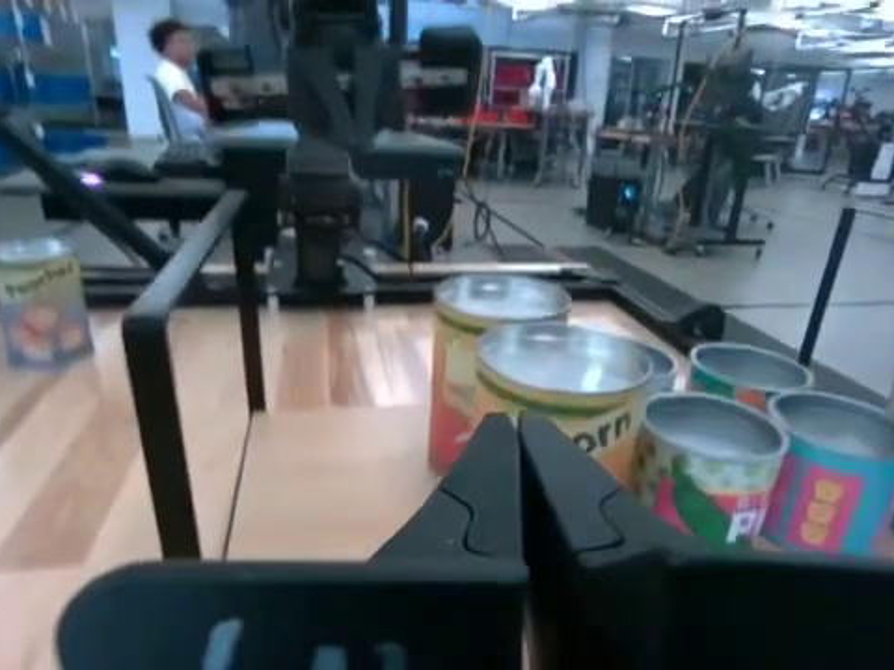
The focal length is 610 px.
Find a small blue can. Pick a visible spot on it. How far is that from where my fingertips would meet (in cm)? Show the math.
Where the fingertips would meet: pixel (506, 441), depth ≈ 10.9 cm
Small blue can: pixel (34, 268), depth ≈ 49.6 cm
Ahead = object depth - fingertip depth = 49.6 - 10.9 = 38.7 cm
Right of the fingertips ≈ -35.1 cm
Down from the fingertips ≈ -7.6 cm
Distance = √(ahead² + right² + down²) = √(38.7² + (-35.1)² + (-7.6)²) = 52.8 cm
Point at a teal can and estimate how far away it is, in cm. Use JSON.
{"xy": [745, 373], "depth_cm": 34.3}
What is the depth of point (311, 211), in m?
0.65
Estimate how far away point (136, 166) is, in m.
1.06
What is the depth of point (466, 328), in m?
0.29
